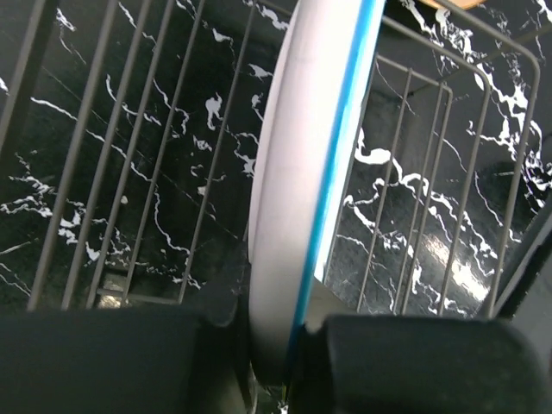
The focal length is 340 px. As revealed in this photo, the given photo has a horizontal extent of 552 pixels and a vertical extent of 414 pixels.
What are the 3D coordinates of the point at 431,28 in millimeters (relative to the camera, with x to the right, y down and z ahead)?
(129, -152, 278)

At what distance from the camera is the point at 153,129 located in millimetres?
210

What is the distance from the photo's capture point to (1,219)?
18.5 cm

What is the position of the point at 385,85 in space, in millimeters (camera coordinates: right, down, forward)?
(86, -99, 265)

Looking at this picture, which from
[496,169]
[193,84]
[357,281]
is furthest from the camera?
[496,169]

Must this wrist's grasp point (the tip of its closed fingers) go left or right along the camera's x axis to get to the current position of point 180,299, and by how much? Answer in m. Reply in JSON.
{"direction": "left", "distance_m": 0.061}

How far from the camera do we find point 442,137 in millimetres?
283

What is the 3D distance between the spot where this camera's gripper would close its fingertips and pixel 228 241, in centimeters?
8.5

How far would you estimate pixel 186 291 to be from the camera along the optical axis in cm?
22.0

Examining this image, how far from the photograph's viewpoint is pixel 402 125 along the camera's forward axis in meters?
0.272

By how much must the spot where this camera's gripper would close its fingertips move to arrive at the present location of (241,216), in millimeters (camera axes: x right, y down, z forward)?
(-22, -15, 81)

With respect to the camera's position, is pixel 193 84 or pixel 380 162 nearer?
pixel 193 84

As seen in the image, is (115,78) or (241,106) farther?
(241,106)

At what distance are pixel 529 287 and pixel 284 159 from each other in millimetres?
374

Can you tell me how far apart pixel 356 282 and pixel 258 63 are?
17.7 cm

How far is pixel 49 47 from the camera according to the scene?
0.190 m

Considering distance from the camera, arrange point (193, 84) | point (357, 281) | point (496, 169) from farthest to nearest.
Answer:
point (496, 169)
point (357, 281)
point (193, 84)

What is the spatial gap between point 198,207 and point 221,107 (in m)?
0.068

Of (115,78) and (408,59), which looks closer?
(115,78)

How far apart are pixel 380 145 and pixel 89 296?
0.230 m

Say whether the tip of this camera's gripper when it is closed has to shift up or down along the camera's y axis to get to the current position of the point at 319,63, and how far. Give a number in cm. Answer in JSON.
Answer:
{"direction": "up", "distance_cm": 4.4}

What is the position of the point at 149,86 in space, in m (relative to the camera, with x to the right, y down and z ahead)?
(-0.079, -0.077, 0.208)

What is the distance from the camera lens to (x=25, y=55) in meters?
0.186

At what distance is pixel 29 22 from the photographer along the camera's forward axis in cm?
18.7

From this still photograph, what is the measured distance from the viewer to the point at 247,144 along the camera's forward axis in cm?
23.0

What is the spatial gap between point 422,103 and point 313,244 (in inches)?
10.18

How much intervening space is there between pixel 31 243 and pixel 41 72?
9.8 cm
